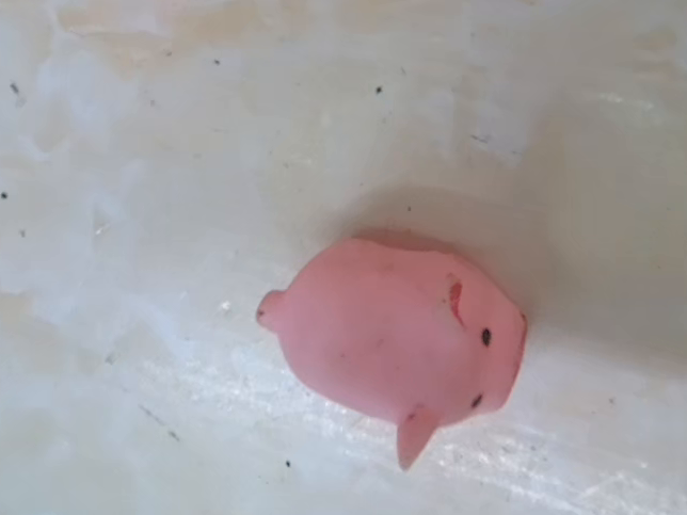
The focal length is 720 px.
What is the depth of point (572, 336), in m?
0.146
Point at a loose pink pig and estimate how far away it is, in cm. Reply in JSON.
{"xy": [395, 336], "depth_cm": 12.8}
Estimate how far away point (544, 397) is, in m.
0.150
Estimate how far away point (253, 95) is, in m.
0.153
